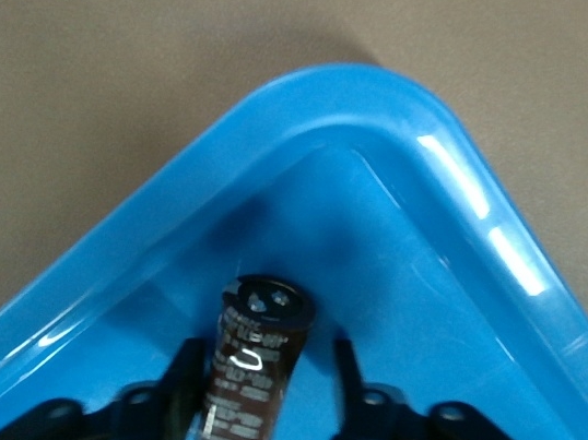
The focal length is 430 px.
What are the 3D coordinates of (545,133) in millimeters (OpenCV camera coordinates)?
(76, -26, 126)

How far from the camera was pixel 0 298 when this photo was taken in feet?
0.50

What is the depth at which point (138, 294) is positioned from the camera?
0.15 metres

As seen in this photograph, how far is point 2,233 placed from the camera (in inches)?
5.65

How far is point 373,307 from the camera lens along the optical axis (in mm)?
147

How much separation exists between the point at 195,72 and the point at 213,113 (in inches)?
0.49

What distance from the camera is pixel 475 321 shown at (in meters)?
0.15

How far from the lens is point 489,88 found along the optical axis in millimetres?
122

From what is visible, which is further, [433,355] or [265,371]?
[433,355]

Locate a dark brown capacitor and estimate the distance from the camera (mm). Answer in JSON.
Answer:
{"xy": [256, 376], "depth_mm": 126}

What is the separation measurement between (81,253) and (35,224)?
0.05m

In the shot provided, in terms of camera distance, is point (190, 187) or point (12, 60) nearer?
point (190, 187)

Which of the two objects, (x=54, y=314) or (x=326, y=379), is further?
(x=326, y=379)

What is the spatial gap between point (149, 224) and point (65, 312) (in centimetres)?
3.8

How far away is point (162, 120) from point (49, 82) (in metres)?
0.04

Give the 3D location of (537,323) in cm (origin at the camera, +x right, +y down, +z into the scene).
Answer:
(6.6, 2.8, 11.5)

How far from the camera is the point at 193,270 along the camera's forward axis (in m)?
0.14

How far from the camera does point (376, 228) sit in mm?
136
